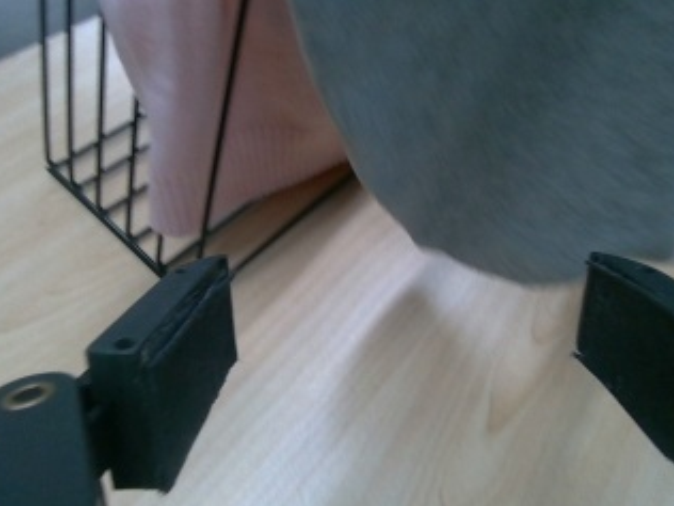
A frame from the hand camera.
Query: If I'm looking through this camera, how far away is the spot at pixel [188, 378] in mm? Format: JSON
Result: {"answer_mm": 78}
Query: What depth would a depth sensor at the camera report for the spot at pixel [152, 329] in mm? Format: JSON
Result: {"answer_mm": 70}
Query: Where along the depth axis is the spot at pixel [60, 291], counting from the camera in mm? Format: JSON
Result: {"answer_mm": 268}
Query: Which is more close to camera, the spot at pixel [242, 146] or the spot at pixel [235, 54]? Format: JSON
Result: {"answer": "spot at pixel [235, 54]"}
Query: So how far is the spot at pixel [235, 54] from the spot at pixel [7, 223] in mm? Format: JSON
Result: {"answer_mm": 210}
